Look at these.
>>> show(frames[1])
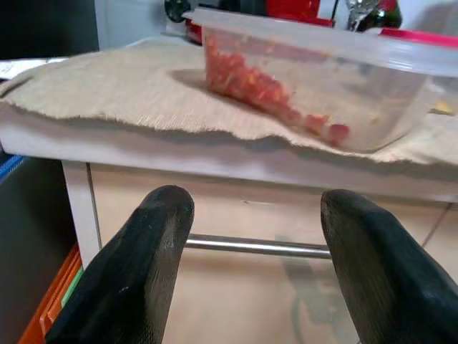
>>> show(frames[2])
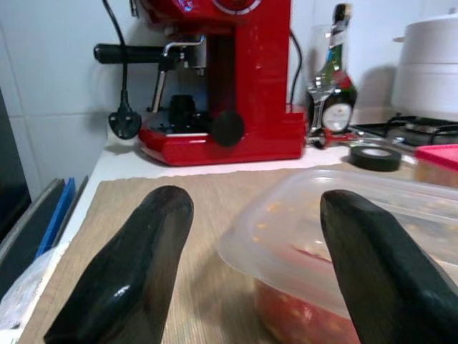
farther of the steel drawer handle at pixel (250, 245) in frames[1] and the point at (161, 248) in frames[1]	The steel drawer handle at pixel (250, 245) in frames[1].
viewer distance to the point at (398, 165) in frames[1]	19 cm.
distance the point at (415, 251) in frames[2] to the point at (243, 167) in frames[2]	35 cm.
